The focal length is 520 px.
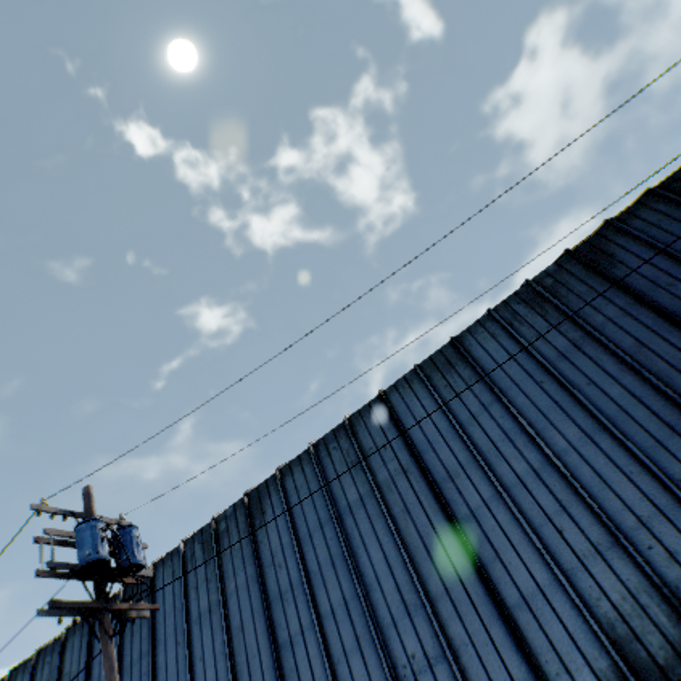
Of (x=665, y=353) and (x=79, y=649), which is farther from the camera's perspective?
(x=79, y=649)

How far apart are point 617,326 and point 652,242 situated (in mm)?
2743

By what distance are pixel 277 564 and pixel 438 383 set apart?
23.3ft

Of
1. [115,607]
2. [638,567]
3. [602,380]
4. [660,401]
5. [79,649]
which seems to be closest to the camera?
[115,607]

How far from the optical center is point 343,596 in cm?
1330

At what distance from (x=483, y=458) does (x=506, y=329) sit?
4075 mm

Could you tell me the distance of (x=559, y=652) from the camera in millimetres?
10060

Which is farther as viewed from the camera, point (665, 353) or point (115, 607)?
point (665, 353)

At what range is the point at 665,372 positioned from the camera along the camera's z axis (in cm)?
1197

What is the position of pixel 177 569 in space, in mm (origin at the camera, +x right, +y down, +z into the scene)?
(-5446, 7667, 17242)

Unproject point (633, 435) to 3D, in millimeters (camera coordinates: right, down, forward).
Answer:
(6545, 2136, 11584)

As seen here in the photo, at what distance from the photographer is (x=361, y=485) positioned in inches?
590

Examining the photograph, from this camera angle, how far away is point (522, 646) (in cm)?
1036

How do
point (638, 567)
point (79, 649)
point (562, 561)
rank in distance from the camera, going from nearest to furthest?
point (638, 567) → point (562, 561) → point (79, 649)

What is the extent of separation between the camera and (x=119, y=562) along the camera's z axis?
8.96 metres

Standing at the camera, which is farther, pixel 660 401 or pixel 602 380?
pixel 602 380

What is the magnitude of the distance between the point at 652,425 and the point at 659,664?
464 cm

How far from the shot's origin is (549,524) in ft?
37.7

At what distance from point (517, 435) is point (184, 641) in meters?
11.5

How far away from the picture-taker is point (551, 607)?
10.6m

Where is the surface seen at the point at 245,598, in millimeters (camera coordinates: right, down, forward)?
(-2767, 7505, 15005)

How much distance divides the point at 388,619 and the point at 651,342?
9.19 metres

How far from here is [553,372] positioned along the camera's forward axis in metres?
13.5
